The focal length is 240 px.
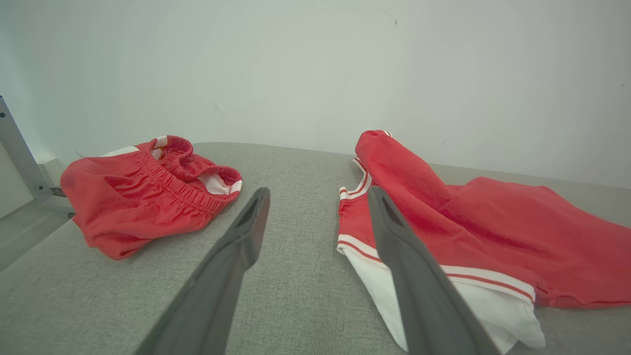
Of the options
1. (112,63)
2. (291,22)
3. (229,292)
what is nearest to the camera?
(229,292)

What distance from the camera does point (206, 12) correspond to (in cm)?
50.6

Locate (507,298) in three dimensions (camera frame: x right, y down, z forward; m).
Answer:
(0.144, 0.082, 0.173)

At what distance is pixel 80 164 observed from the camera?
226 mm

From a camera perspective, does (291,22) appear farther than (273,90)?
No

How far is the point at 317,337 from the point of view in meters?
0.180

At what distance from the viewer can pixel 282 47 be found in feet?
1.744

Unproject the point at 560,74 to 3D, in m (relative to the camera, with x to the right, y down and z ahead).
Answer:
(0.563, -0.266, 0.513)

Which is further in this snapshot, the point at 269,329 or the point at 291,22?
the point at 291,22

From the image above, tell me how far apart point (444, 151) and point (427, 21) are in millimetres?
307

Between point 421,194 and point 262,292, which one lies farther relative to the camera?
point 421,194

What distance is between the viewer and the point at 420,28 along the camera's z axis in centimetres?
49.6

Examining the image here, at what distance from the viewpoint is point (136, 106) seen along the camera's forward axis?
0.617m

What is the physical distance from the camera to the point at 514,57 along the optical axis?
50.6 centimetres

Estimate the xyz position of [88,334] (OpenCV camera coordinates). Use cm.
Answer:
(-17.5, 11.1, 16.9)

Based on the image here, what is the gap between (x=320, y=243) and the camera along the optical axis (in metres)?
0.250

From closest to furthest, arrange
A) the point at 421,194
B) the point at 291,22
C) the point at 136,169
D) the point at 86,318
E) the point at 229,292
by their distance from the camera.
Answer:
the point at 229,292
the point at 86,318
the point at 136,169
the point at 421,194
the point at 291,22

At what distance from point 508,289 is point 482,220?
107mm

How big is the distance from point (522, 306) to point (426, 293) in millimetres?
170

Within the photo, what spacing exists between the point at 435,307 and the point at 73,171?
32.0cm

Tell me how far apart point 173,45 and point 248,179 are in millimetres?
448

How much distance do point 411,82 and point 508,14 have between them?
0.228m

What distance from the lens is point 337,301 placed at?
0.660ft
